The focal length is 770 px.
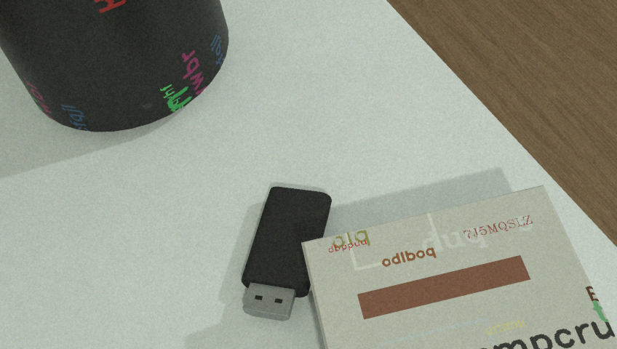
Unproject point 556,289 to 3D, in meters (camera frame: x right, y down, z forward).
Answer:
(0.062, 0.029, 0.193)

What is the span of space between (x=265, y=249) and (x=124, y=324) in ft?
0.161

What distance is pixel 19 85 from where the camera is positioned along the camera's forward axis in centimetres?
30.3

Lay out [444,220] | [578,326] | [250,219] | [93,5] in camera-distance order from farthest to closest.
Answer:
[250,219]
[93,5]
[444,220]
[578,326]

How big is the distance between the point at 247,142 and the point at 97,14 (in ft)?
0.224

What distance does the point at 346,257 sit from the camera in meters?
0.206

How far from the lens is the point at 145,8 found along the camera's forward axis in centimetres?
23.9

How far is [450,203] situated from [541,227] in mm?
45

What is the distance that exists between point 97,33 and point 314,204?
8.6 cm

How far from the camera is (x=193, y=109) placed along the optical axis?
11.17 inches

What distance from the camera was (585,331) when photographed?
7.32 inches

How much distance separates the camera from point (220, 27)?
282 millimetres

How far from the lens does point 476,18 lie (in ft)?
4.612

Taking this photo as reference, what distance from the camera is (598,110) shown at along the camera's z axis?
1249 millimetres

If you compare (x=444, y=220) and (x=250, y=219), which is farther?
(x=250, y=219)

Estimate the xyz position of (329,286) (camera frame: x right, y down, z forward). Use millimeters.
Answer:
(6, 29, 202)

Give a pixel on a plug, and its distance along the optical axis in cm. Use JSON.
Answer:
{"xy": [282, 251], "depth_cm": 23.4}

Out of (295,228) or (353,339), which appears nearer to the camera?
(353,339)
